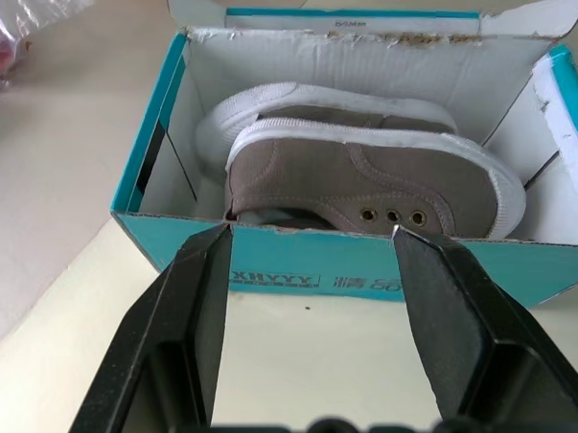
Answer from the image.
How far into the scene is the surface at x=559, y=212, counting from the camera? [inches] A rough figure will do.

7

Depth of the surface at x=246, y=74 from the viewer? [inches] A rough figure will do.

9

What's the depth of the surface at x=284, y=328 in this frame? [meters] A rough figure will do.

0.22

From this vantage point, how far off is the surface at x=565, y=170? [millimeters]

181

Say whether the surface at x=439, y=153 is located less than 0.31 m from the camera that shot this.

yes

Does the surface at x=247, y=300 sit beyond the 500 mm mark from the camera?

no

